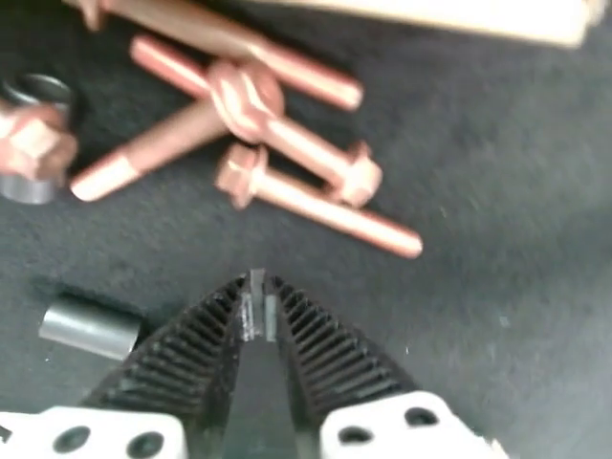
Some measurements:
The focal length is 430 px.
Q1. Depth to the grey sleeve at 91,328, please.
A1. 0.175 m from the camera.

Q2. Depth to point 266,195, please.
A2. 0.139 m from the camera.

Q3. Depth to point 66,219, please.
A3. 0.161 m from the camera.

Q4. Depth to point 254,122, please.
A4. 0.122 m from the camera.

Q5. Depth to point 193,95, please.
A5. 0.125 m from the camera.

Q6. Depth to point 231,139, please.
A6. 0.138 m from the camera.

